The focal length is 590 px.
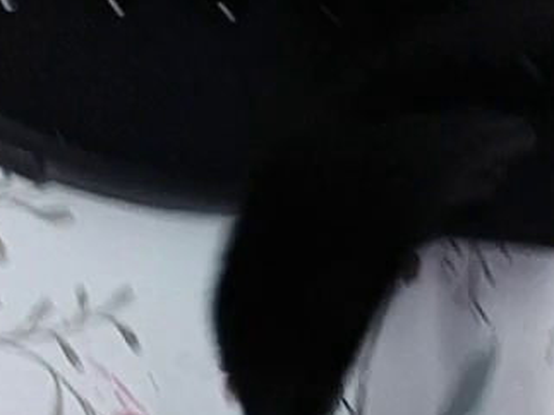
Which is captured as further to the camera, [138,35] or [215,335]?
[215,335]

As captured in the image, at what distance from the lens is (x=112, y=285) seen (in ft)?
0.379

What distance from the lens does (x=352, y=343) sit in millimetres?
125

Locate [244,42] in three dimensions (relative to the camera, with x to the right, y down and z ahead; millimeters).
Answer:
(-5, -24, 84)

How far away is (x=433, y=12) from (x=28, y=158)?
0.227ft

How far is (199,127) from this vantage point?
0.090 m

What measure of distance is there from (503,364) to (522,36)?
8.9 cm

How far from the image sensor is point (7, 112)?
0.084 metres

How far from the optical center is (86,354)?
0.376 ft

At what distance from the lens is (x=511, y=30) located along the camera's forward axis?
7.5 centimetres

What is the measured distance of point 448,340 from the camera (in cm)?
13.0

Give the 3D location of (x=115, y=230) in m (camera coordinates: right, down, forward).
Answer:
(-0.033, 0.005, 0.116)

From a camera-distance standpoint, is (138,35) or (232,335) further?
(232,335)

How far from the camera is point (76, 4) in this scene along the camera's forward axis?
78 millimetres

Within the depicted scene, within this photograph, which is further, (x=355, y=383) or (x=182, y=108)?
(x=355, y=383)

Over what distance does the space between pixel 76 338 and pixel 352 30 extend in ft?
0.266

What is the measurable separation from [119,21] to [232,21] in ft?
0.055

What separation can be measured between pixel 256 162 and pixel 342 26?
0.086 feet

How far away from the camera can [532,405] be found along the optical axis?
0.444 ft

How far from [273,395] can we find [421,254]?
0.045 metres

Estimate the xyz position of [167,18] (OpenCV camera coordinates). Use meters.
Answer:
(-0.016, -0.027, 0.080)
